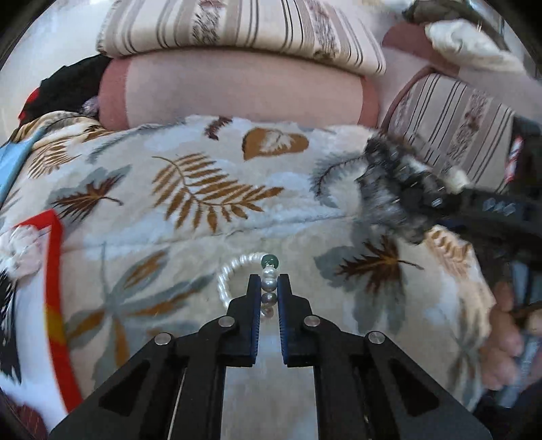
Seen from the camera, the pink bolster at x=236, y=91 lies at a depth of 399 mm.
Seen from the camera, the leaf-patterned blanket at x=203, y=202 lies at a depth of 227 mm.
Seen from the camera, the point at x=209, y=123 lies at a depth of 381 mm.
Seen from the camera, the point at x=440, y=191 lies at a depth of 123 mm.
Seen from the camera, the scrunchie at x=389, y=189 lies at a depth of 150 mm.
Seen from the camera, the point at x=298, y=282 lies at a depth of 184 mm.
